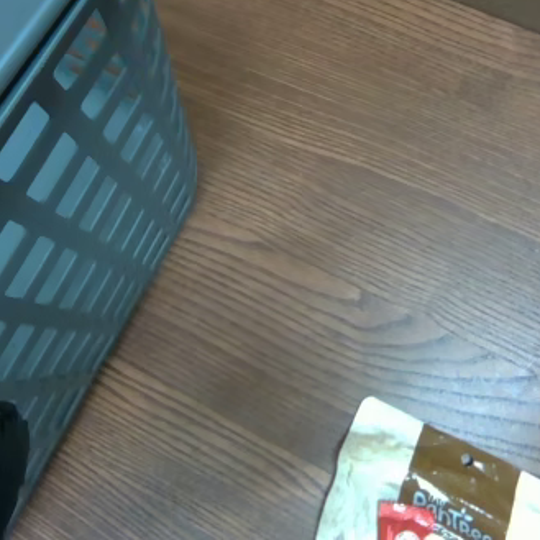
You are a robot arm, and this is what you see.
> How far to go forward till I'm level with the brown snack pouch at x=406, y=465, in cm?
17.7 cm
> Quick one: in the hand's frame, is the brown snack pouch at x=406, y=465 up or down from the tool line, and how far, in cm?
down 20.8 cm
> need to line the fingers up with the brown snack pouch at x=406, y=465, which way, left or right?
right
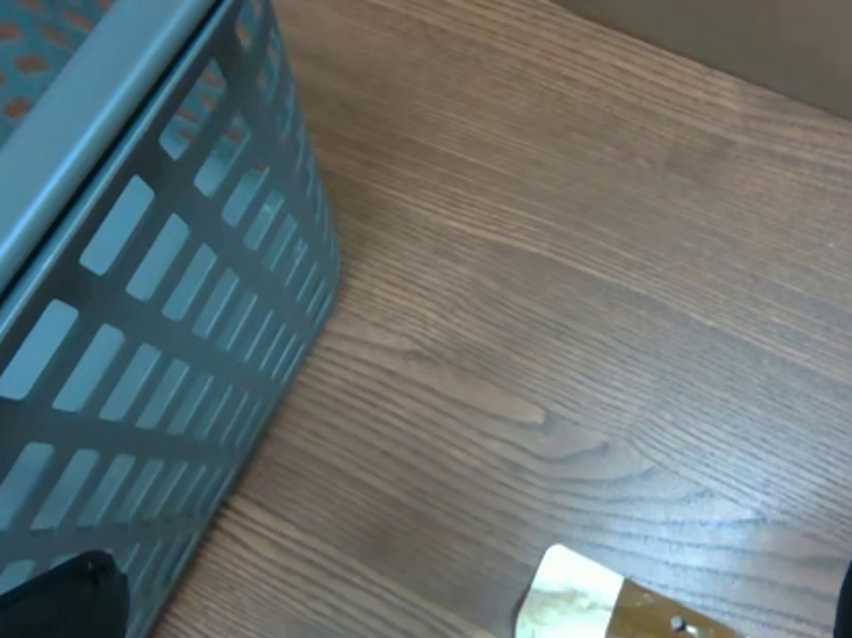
> How far to go forward till I'm level with the grey basket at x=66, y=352, in cm?
9.3 cm
> Quick one: in the hand's frame, is the brown snack pouch up or down from the tool line, and how far, in cm?
down 20.8 cm
> need to line the fingers up with the grey basket, which way, left or right?
left
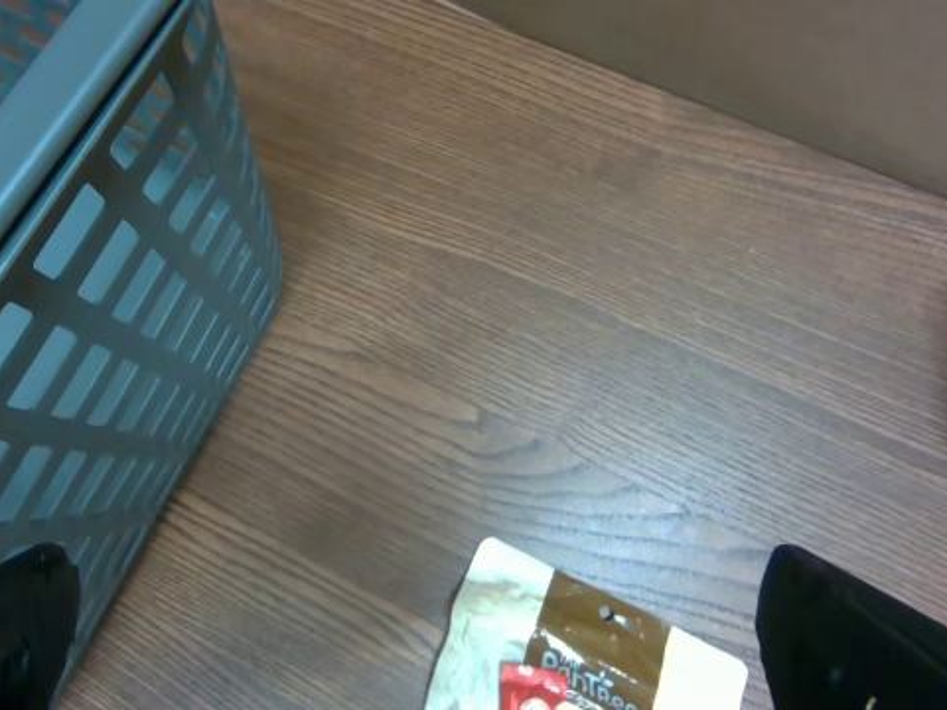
> How far to go forward till I'm level with the brown snack bag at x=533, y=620, in cm?
17.7 cm
> Quick one: in the hand's frame, is the brown snack bag up or down from the tool line, and how far, in cm?
down 20.8 cm
> need to line the fingers up with the brown snack bag, which way, left or right?
right
